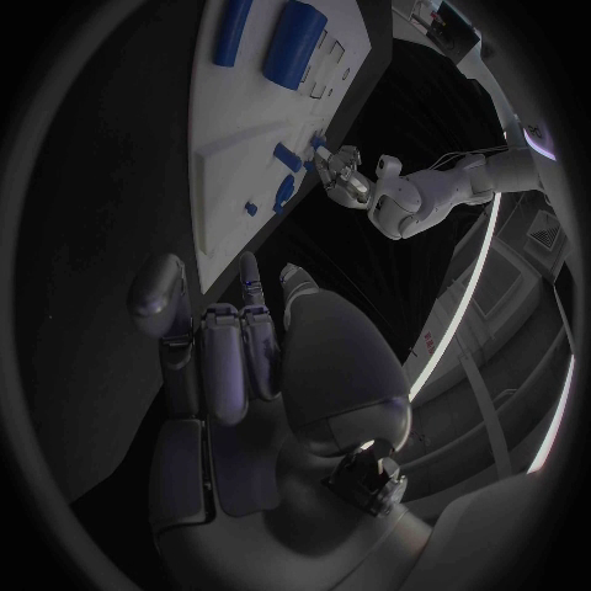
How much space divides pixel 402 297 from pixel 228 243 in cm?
113.7

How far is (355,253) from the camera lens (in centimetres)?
89.8

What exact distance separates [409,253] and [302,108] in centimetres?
100.1

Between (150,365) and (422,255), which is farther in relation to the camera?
(422,255)

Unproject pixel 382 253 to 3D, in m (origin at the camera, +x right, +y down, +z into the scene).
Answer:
(0.537, -0.200, 0.881)

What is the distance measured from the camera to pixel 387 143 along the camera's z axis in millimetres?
659

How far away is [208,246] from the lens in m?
0.169

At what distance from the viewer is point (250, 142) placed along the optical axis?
0.413ft

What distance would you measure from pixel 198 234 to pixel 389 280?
42.19 inches

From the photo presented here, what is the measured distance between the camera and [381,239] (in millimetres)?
859

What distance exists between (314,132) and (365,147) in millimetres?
628

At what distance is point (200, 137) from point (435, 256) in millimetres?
1323

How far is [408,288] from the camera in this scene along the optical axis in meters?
0.967

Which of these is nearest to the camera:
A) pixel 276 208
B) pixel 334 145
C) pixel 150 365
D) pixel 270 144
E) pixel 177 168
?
pixel 177 168

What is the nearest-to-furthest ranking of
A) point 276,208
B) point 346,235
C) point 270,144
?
point 270,144
point 276,208
point 346,235

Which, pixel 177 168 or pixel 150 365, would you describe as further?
pixel 150 365

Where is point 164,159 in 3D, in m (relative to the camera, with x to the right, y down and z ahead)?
(-0.086, -0.074, 0.079)

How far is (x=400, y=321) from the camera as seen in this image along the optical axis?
3.497ft

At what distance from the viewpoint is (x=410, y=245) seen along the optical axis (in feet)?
2.792

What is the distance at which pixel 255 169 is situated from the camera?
165 millimetres

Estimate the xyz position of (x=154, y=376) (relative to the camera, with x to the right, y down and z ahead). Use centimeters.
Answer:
(-23.9, 11.3, 22.0)

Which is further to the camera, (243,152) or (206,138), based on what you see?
(243,152)

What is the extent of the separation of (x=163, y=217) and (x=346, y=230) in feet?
2.918
